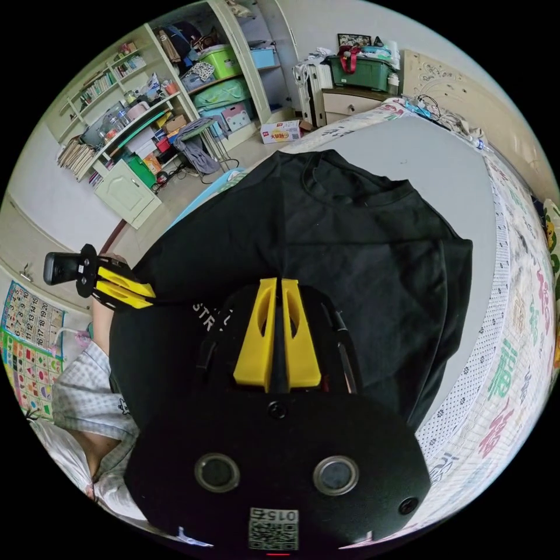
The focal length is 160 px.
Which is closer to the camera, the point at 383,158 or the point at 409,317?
the point at 409,317

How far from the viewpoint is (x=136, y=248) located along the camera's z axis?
1297mm

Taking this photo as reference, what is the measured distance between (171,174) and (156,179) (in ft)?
1.152

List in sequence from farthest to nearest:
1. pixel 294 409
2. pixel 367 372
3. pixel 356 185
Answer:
1. pixel 356 185
2. pixel 367 372
3. pixel 294 409

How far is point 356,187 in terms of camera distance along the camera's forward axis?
9.51 inches

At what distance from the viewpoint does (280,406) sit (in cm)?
4.6

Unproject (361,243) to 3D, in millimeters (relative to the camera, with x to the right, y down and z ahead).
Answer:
(108, -53, 199)

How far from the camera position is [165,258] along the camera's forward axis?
277 millimetres

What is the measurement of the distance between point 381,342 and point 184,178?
7.391ft

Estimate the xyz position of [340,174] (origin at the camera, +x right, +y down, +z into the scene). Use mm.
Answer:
(115, -211, 265)

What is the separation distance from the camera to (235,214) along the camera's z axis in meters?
0.269

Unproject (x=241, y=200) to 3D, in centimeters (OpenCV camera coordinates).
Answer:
(-7.5, -15.8, 28.5)

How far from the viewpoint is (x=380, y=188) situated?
0.744 feet

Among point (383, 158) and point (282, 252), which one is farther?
point (383, 158)

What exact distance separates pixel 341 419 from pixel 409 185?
1.135 feet

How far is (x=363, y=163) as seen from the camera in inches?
10.97

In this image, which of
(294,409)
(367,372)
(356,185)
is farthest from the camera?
(356,185)

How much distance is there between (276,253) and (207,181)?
161.8cm

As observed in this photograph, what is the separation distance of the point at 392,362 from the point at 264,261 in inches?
7.81

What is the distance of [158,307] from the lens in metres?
0.240

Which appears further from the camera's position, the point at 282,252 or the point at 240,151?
the point at 240,151

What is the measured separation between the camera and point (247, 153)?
1.391 meters

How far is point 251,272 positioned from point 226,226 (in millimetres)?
107
